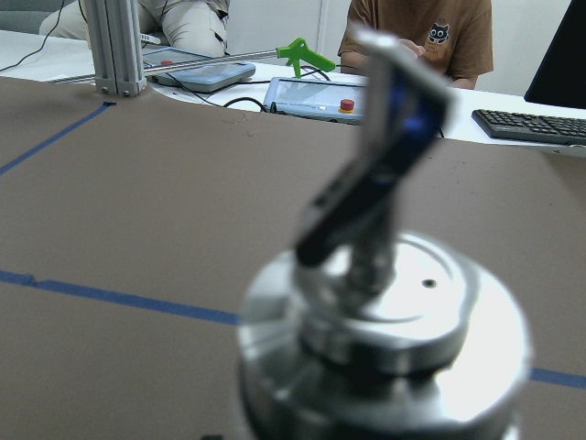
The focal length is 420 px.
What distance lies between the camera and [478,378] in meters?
0.18

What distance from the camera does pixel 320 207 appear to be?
0.15 meters

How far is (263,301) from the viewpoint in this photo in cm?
22.7

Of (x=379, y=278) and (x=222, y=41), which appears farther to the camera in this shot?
(x=222, y=41)

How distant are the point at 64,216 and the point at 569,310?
0.42 m

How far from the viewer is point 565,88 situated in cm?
65.1

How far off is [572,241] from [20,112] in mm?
669

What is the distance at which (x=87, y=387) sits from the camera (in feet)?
0.79

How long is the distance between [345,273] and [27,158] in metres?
0.43

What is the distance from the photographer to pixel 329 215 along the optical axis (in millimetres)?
148

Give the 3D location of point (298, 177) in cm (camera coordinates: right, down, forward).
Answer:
(0.4, -4.6, 47.2)

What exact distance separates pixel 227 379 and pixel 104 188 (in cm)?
25.5

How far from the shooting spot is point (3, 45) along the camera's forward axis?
1200 millimetres

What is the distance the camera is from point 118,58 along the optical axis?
591 millimetres

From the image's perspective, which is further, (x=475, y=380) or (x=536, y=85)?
(x=536, y=85)

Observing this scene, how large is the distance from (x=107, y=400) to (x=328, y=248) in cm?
16.6

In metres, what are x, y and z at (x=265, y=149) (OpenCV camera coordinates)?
(-0.036, -0.085, 0.525)

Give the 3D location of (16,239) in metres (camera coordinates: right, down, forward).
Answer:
(-0.224, 0.017, 0.341)

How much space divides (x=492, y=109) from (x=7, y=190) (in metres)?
1.06

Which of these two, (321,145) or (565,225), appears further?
(321,145)

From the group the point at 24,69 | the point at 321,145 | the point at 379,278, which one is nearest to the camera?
the point at 379,278

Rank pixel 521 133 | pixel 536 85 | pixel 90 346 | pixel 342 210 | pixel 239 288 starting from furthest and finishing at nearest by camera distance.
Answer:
pixel 521 133
pixel 536 85
pixel 239 288
pixel 90 346
pixel 342 210

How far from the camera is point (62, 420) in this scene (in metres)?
0.22
